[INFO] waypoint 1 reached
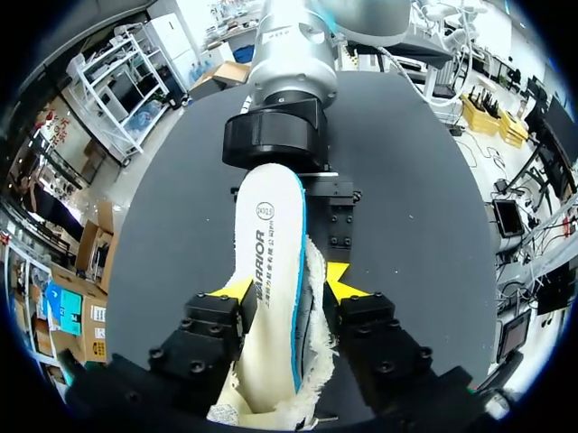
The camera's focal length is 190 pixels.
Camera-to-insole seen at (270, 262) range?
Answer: 0.124 m
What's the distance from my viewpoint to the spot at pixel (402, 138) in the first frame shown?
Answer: 0.255 m
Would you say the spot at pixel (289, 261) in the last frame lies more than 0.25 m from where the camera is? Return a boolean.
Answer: false
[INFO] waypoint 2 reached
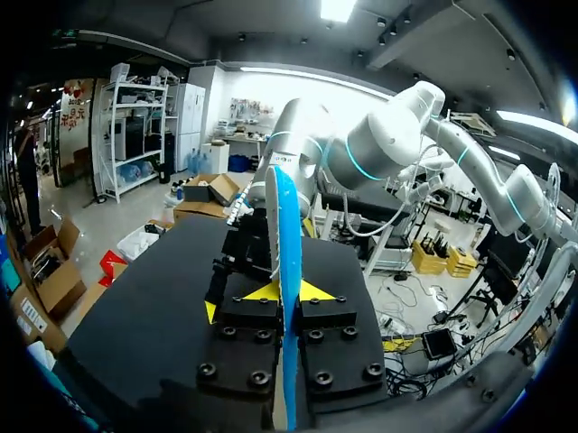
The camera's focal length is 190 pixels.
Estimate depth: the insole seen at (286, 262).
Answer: 0.091 m
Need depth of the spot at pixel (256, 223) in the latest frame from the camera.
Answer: 0.256 m
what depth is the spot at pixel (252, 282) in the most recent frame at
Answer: 0.466 m
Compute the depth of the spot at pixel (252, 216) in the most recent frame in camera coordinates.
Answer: 0.260 m
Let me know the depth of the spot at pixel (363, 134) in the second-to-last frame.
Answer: 0.274 m
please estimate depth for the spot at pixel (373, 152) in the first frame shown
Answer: 0.253 m
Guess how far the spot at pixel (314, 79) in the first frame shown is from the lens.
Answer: 0.141 m
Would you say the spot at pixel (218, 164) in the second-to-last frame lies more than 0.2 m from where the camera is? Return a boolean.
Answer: true
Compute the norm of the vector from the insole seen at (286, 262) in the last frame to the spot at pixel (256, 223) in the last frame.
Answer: 0.172 m
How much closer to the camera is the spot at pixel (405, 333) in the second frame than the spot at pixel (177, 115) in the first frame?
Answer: 1.237 m
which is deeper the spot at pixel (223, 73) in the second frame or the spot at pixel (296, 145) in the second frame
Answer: the spot at pixel (223, 73) in the second frame
